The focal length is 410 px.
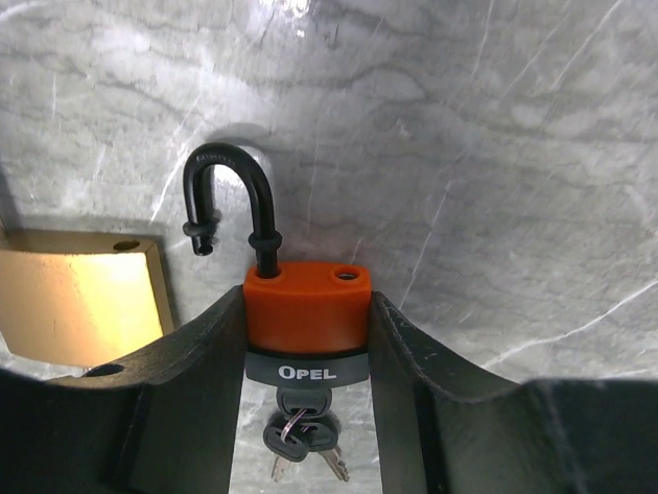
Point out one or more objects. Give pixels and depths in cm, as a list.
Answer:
- key (297,433): 18.2 cm
- orange padlock (305,298): 12.7 cm

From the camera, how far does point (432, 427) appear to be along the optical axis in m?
0.058

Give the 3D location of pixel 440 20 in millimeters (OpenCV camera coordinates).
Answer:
(30, -62, 111)

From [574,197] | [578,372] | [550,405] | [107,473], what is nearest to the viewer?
[550,405]

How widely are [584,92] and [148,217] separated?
5.68 inches

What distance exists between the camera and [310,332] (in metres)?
0.132

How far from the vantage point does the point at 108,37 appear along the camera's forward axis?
0.118 m

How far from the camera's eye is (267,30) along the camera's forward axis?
0.115m

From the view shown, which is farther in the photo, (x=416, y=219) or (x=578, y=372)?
(x=578, y=372)

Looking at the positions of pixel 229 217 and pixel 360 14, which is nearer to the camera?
pixel 360 14

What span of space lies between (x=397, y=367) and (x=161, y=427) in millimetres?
47

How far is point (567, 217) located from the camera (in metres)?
0.135

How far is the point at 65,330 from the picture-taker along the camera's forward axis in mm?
151

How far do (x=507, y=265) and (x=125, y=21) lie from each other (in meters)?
0.143

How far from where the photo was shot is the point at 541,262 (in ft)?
0.471

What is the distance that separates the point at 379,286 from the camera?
15.2 cm

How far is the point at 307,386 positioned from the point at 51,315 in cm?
9.8

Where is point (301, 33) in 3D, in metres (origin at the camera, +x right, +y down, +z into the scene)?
(-0.008, -0.060, 0.114)
